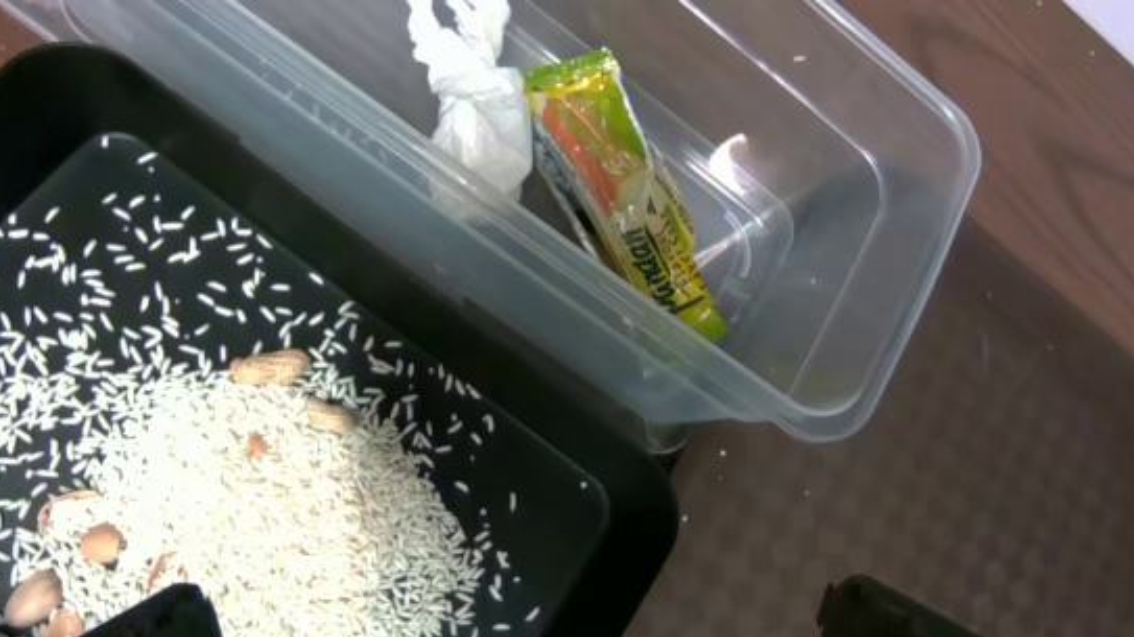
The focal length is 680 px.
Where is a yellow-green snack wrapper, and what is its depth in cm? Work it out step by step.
Pixel: (615, 176)
Endpoints: (591, 221), (673, 181)
Span in the image = sqrt((673 - 591)^2 + (221 - 181)^2) = 91 px
Real span ≈ 3.9 cm
Depth = focal length * real span / span in the image = 680 * 3.9 / 91 = 29.1 cm
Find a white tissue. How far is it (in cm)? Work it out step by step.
Pixel: (483, 132)
Endpoints: (440, 103), (522, 87)
Span in the image = sqrt((522 - 440)^2 + (103 - 87)^2) = 84 px
Real span ≈ 3.3 cm
Depth = focal length * real span / span in the image = 680 * 3.3 / 84 = 26.7 cm
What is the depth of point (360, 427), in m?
0.256
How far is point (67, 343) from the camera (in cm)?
23.4
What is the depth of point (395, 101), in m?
0.283
